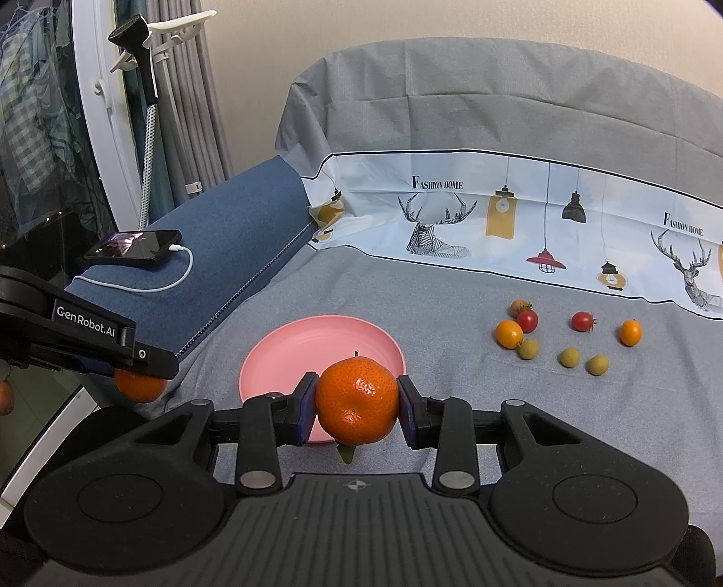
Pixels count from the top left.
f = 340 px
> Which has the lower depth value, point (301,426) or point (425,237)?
Point (301,426)
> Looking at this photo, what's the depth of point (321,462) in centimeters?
Roughly 31.2 centimetres
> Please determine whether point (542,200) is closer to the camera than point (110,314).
No
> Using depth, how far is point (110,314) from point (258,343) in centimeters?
Roughly 30.4 centimetres
